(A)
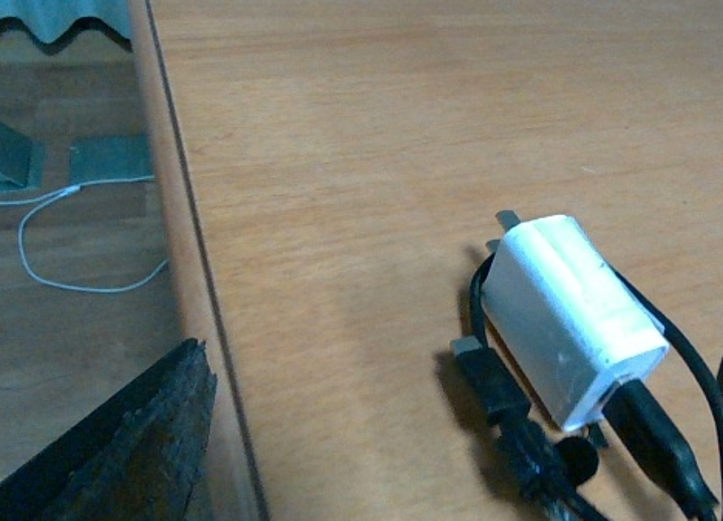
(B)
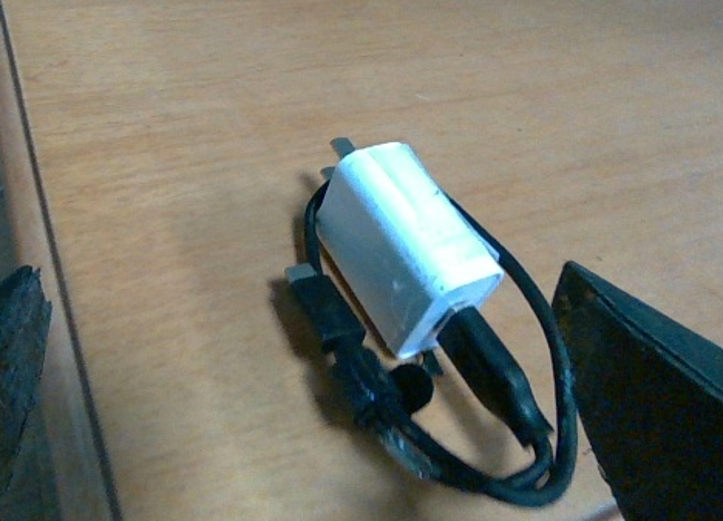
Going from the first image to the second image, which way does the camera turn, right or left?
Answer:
Right
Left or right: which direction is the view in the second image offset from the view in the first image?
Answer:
Right
